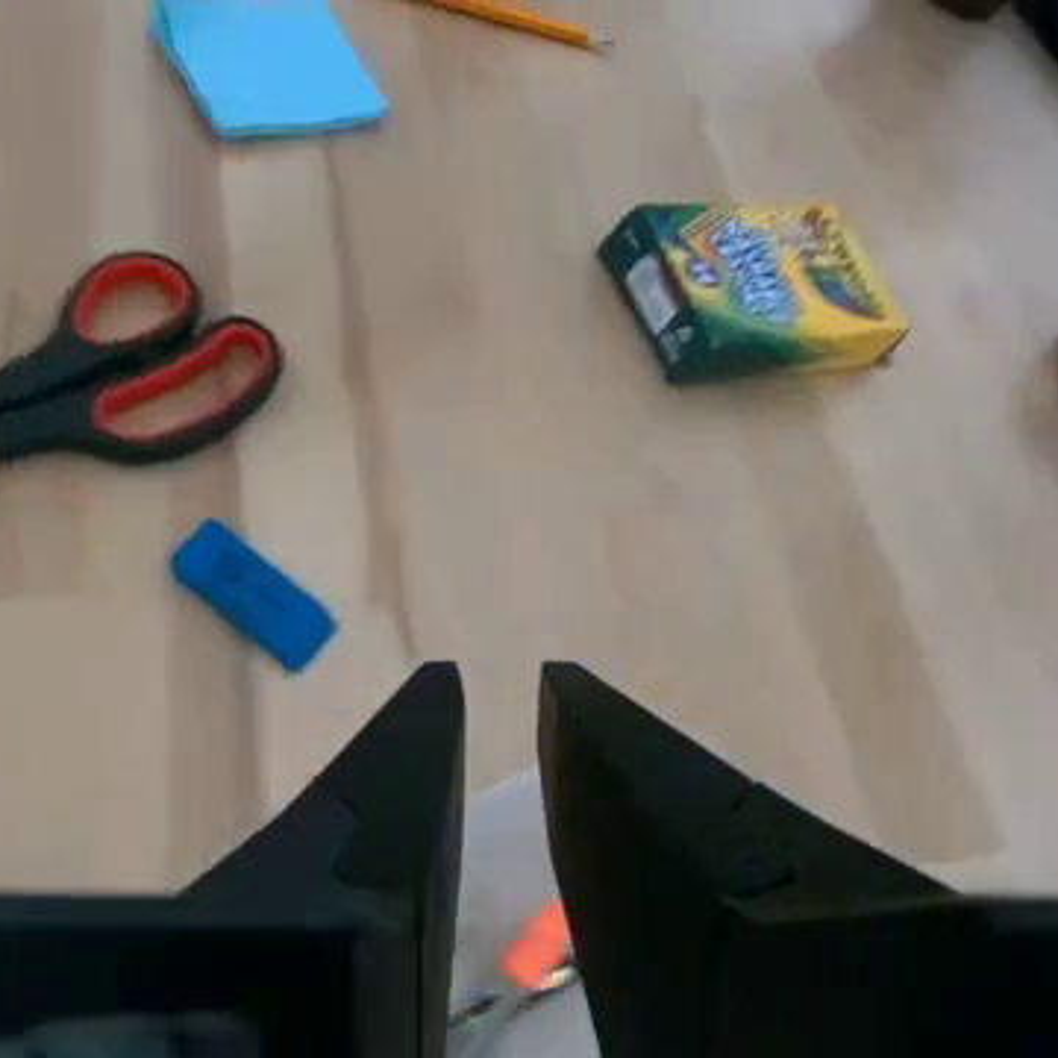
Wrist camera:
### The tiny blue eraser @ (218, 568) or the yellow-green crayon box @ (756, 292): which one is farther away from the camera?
The yellow-green crayon box

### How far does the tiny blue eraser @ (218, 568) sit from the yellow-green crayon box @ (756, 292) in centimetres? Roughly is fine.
Around 24 cm

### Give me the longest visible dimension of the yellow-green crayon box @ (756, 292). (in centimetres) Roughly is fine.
Around 11 cm

